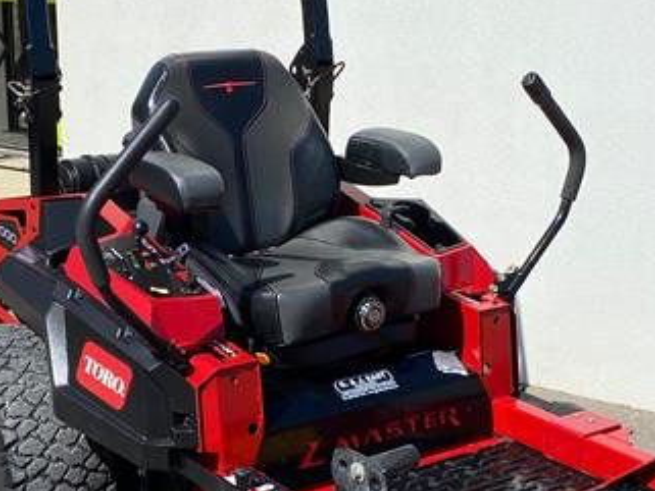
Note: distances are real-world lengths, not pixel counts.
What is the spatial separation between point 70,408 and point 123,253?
1.36ft

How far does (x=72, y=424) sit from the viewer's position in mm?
3081

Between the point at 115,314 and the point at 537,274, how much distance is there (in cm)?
267

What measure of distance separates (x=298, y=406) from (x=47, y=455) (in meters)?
0.65

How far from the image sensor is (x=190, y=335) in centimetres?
295

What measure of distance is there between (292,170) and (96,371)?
94 centimetres

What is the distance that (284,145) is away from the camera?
3.65 meters

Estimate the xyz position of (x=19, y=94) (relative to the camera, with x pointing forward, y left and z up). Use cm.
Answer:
(339, 84, 41)

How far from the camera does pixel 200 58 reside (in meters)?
3.58

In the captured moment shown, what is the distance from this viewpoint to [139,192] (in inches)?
142

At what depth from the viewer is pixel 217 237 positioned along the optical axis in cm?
348

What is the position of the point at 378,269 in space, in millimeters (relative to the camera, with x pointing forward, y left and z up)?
(3204, -128, -64)

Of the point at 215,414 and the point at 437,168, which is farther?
the point at 437,168

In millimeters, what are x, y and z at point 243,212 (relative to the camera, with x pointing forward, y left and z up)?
(3528, 237, 91)

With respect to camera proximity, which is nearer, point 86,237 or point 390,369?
point 86,237

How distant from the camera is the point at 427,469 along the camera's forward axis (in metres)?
3.21

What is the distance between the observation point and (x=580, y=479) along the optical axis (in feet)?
10.3

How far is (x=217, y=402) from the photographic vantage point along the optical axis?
9.31ft

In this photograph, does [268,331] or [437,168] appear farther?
[437,168]

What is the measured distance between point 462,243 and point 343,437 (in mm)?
795

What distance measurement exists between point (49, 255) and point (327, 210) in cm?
84
